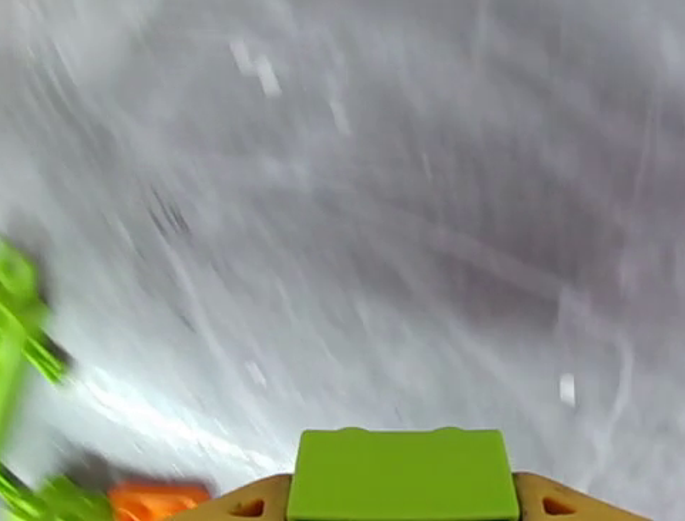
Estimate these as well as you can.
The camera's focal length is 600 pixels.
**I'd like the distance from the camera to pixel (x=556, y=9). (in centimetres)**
It's roughly 14.6 centimetres from the lens.

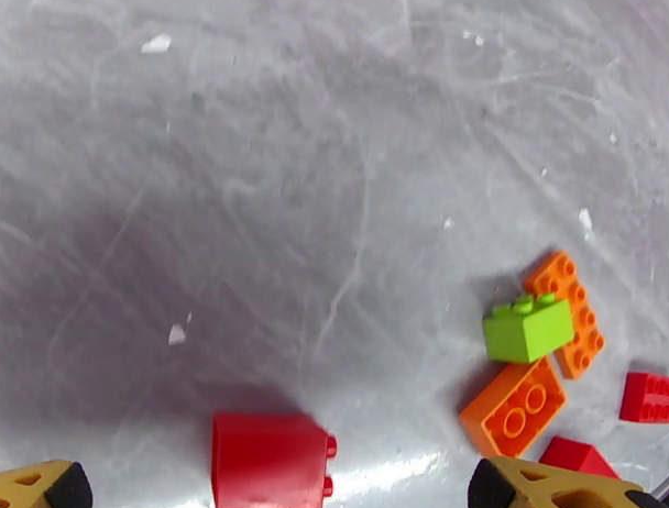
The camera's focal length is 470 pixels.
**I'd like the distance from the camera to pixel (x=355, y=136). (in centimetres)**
It's roughly 20.3 centimetres from the lens.

